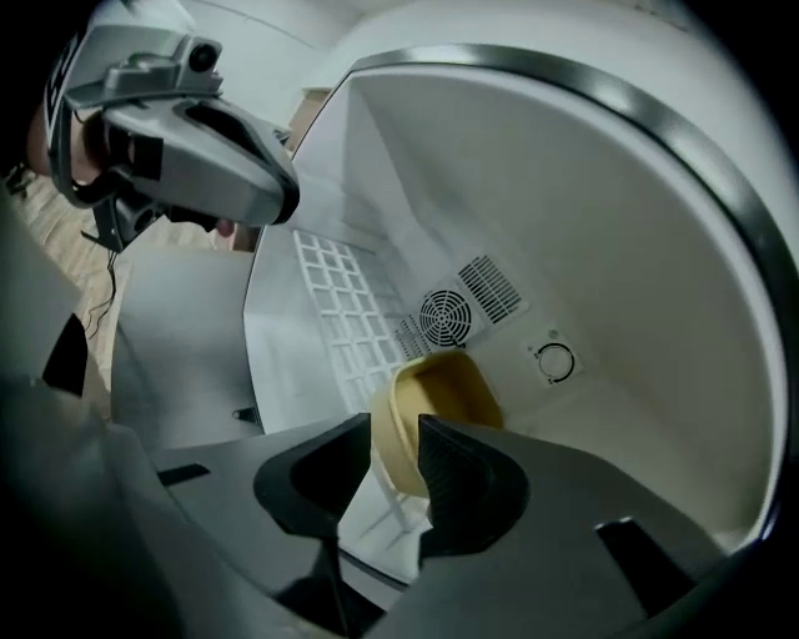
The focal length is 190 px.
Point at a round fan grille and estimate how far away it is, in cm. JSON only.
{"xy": [443, 312], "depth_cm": 26.2}
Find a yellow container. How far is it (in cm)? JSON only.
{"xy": [448, 387], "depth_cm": 22.9}
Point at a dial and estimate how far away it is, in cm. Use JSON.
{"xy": [554, 363], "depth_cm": 17.4}
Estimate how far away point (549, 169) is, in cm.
11.5
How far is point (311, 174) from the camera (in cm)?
18.1
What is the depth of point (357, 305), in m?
0.241
